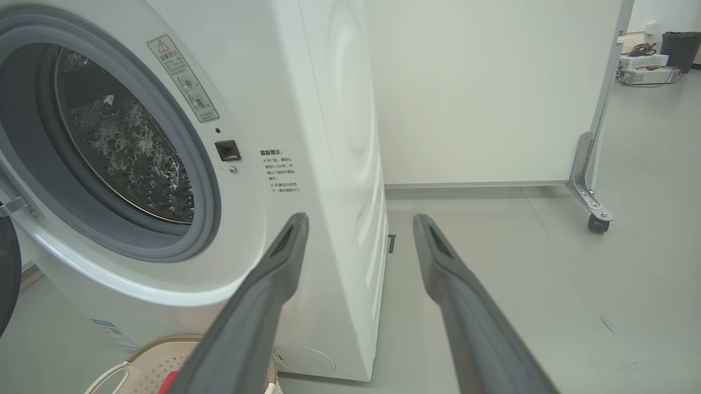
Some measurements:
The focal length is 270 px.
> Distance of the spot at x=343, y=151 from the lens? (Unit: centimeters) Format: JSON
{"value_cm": 35.4}
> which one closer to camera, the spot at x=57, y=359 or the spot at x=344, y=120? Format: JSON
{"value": "spot at x=344, y=120"}
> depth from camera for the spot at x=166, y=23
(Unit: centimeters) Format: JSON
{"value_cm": 21.3}
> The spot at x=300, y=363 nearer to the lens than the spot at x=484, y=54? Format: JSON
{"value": true}
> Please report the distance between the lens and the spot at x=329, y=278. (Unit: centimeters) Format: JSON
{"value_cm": 33.9}
